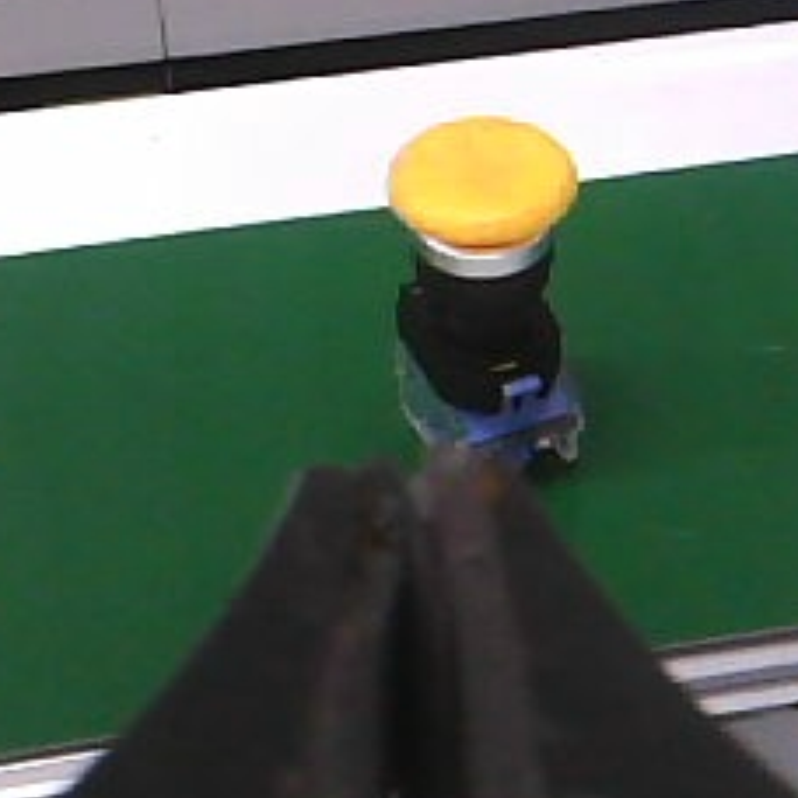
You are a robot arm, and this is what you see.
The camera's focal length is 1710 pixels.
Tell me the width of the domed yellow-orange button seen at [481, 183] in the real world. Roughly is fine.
A gripper closing on the domed yellow-orange button seen at [481, 183] needs an opening of about 35 millimetres.
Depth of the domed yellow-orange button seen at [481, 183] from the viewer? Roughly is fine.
The camera sees the domed yellow-orange button seen at [481, 183] at a depth of 322 millimetres.
